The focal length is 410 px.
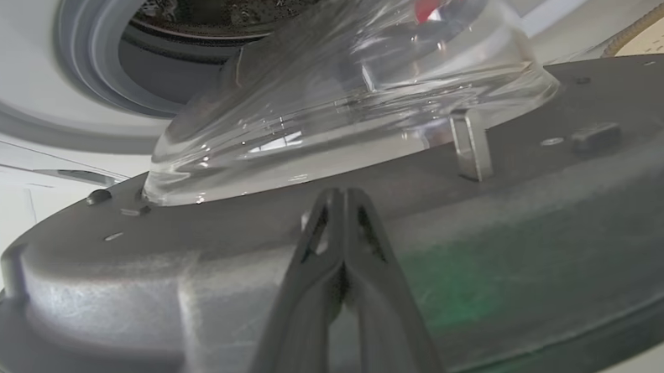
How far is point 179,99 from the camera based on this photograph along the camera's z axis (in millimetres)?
365

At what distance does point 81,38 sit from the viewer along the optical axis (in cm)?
22.6

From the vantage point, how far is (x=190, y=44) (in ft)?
1.302

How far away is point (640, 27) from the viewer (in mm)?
365

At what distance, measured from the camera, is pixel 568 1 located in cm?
30.8

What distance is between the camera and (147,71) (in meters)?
0.333

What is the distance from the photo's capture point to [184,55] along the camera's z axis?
386mm

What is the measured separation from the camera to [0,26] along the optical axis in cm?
20.4
